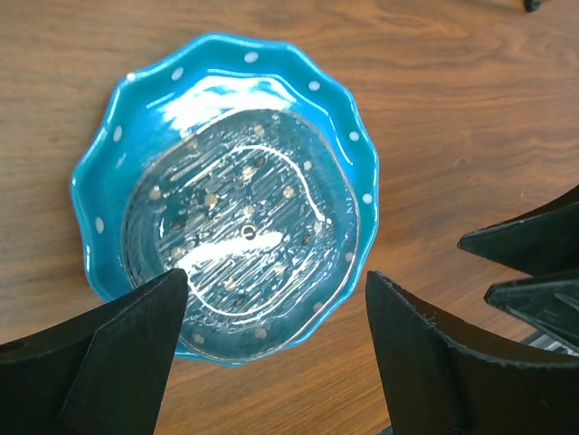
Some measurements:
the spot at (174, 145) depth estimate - 19.6 centimetres
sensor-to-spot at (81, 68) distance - 17.8 centimetres
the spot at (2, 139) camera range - 16.5 centimetres
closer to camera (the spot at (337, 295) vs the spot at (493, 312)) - The spot at (337, 295)
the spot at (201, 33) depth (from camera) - 20.6 centimetres
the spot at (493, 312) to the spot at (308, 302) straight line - 30.1 centimetres
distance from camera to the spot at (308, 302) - 24.8 centimetres
